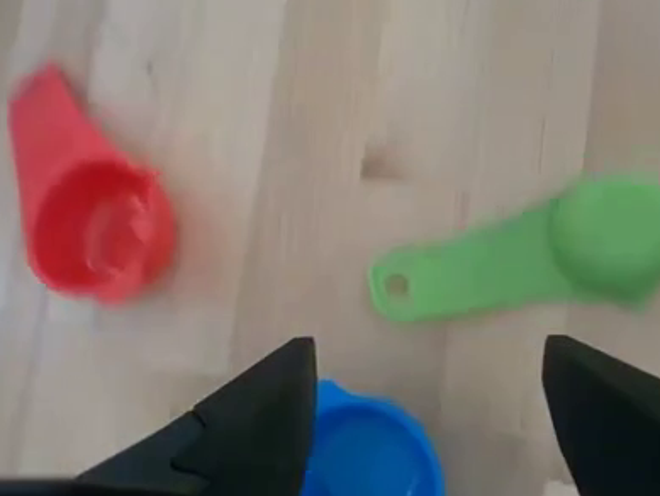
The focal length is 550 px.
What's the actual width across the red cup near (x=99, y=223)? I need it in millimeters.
56 mm, roughly.
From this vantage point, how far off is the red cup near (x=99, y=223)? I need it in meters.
Roughly 0.257 m.
